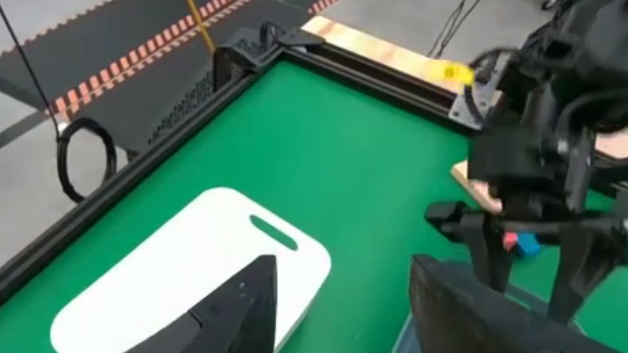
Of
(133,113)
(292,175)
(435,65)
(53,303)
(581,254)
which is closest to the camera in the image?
(581,254)

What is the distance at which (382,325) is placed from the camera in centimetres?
43.0

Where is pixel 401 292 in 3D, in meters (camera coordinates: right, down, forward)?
(0.092, 0.122, 0.458)

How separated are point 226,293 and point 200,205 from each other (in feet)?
1.081

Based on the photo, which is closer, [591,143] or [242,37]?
[591,143]

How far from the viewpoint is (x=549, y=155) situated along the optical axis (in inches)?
11.95

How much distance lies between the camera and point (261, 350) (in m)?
0.078

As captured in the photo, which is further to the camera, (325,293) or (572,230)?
(325,293)

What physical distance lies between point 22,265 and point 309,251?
0.883 feet

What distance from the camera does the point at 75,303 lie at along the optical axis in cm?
31.3

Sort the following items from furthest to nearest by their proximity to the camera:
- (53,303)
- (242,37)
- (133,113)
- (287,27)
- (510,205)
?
(287,27), (133,113), (242,37), (53,303), (510,205)

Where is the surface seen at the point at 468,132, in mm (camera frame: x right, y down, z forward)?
(224, -64, 648)

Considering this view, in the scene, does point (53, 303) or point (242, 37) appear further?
point (242, 37)

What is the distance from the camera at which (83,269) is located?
42.1 cm

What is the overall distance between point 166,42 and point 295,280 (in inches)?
82.60

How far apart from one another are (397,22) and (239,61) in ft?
7.369

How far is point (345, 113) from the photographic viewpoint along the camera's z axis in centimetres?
65.1

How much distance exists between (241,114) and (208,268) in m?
0.264

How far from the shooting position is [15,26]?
2156 millimetres

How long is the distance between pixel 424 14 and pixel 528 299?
272.7cm

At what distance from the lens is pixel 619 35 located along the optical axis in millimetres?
294

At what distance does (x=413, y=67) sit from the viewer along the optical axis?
2.505 ft

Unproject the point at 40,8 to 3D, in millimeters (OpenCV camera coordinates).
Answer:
(-1432, -877, 2289)
